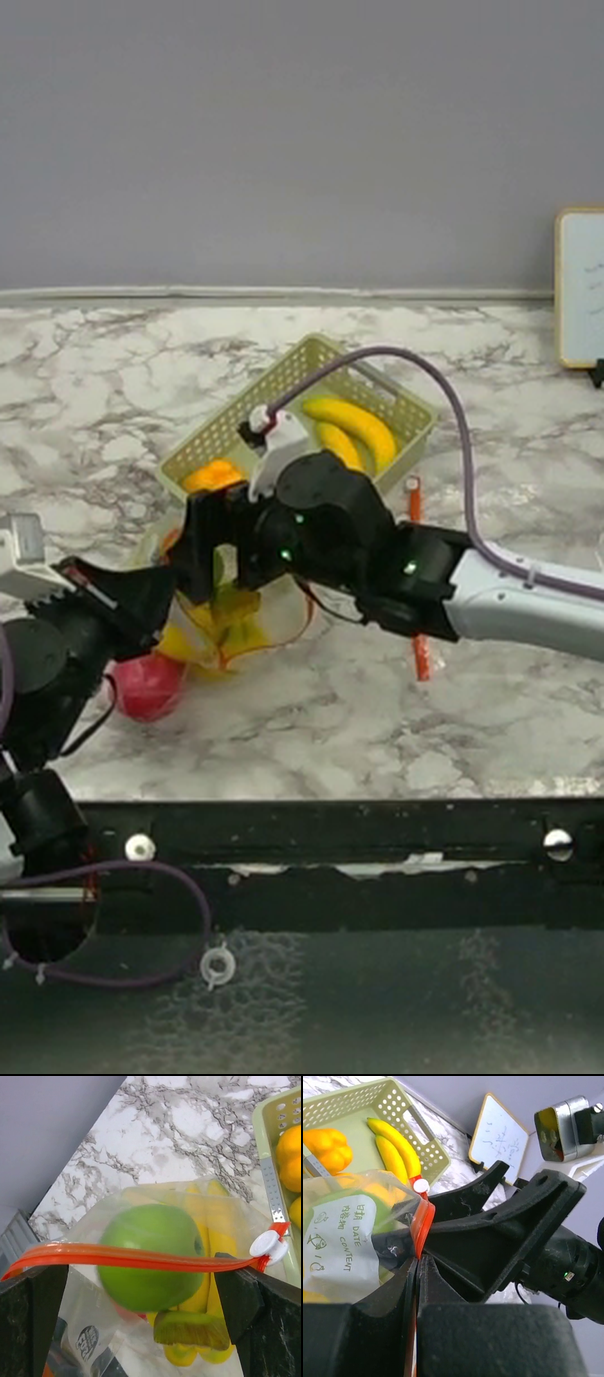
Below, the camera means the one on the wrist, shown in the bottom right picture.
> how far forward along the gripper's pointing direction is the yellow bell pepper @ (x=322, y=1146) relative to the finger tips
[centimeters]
About 20.2 cm, forward only.
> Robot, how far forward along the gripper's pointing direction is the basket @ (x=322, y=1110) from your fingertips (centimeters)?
Roughly 29.8 cm ahead of the tips.
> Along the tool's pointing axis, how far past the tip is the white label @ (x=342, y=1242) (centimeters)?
About 0.6 cm, forward only.
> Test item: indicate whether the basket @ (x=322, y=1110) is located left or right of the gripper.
Confirmed: left.
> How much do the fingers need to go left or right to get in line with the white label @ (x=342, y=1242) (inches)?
About 1.8 in left, I think.
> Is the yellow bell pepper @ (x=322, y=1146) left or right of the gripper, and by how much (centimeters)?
It's 13.0 cm left.
